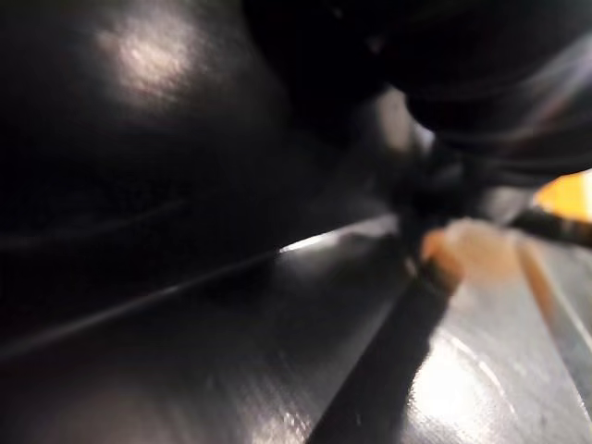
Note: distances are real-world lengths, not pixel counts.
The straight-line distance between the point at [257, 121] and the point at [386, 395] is 7.3 cm.
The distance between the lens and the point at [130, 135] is 5.4 cm.
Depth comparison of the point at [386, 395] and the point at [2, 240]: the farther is the point at [386, 395].
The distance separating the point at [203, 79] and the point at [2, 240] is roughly 4.6 cm.
